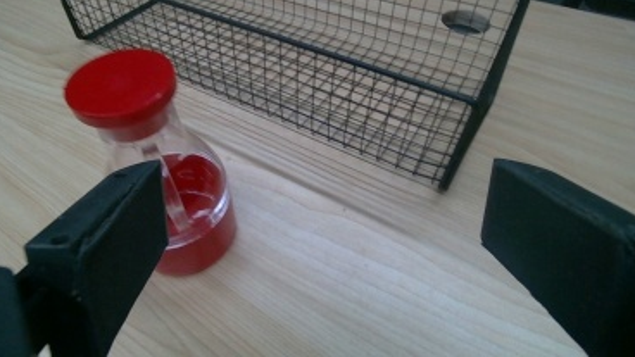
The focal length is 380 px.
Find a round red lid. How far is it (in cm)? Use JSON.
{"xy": [121, 87], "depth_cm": 14.4}
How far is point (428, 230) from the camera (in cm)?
23.3
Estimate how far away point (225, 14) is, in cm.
41.5
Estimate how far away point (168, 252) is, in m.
0.19
